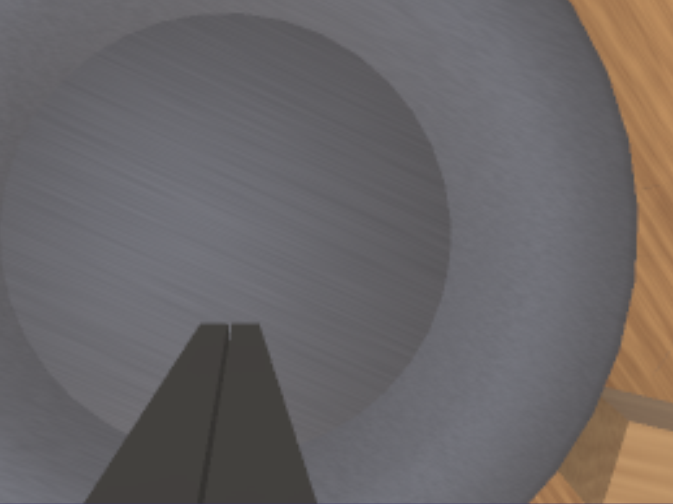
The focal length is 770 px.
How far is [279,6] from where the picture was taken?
9.01 inches

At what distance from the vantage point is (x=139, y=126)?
0.764 feet

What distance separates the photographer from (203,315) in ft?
0.810

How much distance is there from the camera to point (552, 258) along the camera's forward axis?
0.245 m

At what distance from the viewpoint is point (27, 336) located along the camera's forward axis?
242mm

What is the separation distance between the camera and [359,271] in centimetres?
24.9

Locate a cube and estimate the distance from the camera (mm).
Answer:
[643,453], 240 mm

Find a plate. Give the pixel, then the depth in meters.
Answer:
(219, 162), 0.238 meters
